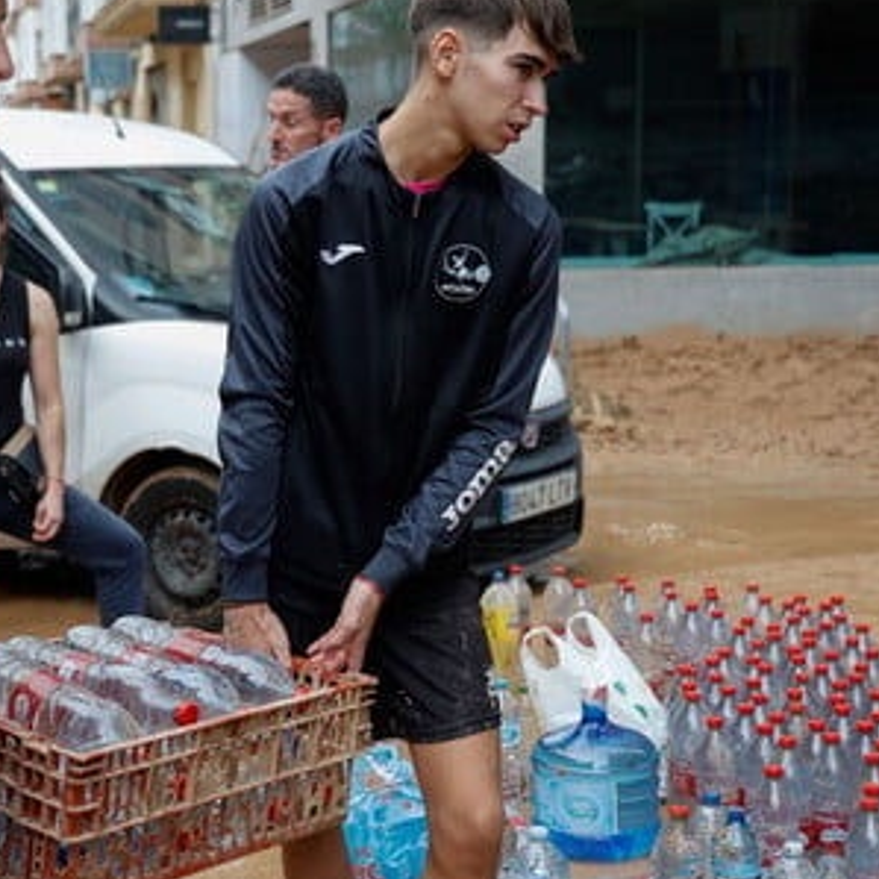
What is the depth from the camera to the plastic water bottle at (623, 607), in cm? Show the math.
Edge pixels: (628, 578), (619, 642)
Real size parallel to the image plane ≈ 23.2 cm
Apparent size = √((628 − 619)² + (642 − 578)²) = 65 px
Focal length ≈ 1620 px
Distance from the camera = focal length × real size / apparent size = 1620 × 23.2 / 65 = 578.2 cm
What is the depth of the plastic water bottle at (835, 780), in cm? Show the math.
Edge pixels: (831, 730), (832, 829)
Real size parallel to the image plane ≈ 26.5 cm
Apparent size = √((832 − 831)² + (829 − 730)²) = 99 px
Distance from the camera = focal length × real size / apparent size = 1620 × 26.5 / 99 = 433.6 cm
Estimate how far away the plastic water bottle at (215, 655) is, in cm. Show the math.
Edge pixels: (127, 616), (283, 699)
Real size parallel to the image plane ≈ 30.2 cm
Apparent size = √((283 − 127)² + (699 − 616)²) = 177 px
Distance from the camera = focal length × real size / apparent size = 1620 × 30.2 / 177 = 276.4 cm
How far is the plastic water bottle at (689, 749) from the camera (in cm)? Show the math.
Edge pixels: (693, 685), (677, 799)
Real size parallel to the image plane ≈ 32.9 cm
Apparent size = √((693 − 677)² + (799 − 685)²) = 115 px
Distance from the camera = focal length × real size / apparent size = 1620 × 32.9 / 115 = 463.5 cm
